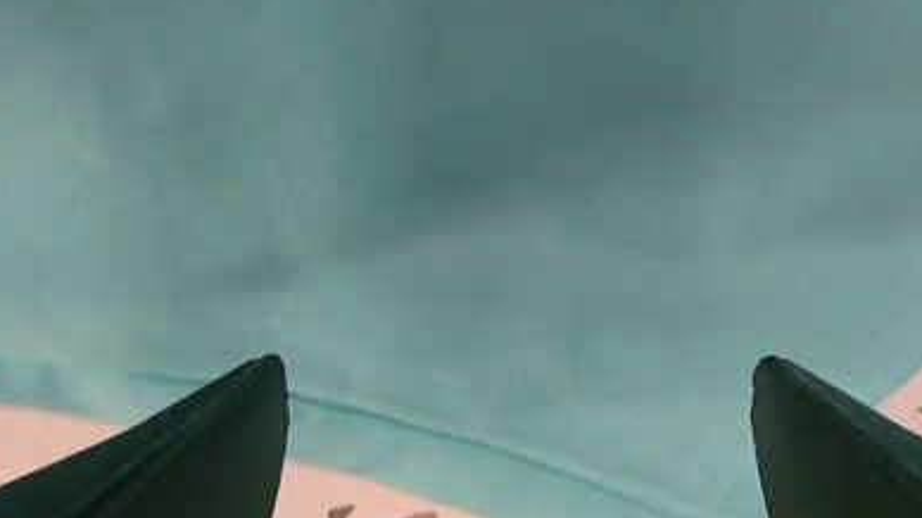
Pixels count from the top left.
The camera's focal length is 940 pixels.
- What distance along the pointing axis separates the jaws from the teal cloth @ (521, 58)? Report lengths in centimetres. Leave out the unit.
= 3.1
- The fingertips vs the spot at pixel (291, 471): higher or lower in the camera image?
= Higher
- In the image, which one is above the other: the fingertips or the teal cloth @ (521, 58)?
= The teal cloth @ (521, 58)
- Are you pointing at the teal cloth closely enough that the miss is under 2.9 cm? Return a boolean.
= False
